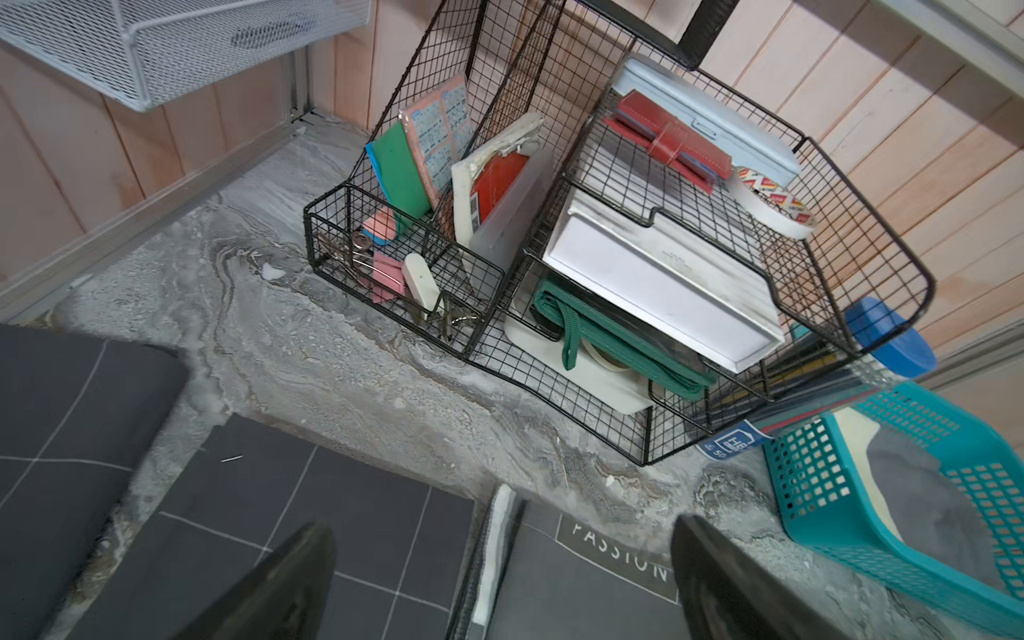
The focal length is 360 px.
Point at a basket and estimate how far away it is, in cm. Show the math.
Position in the image: (538, 54)
Opposite edges: (534, 393), (721, 83)
Apparent size = √((721 - 534)² + (393 - 83)²) = 362 px
Real size ≈ 43.5 cm
Distance = focal length · real size / apparent size = 360 · 43.5 / 362 = 43.3 cm
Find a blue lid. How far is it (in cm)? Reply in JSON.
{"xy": [904, 354], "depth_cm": 27.2}
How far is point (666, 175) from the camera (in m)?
0.289
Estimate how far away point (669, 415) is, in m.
0.423
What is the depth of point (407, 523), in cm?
26.0
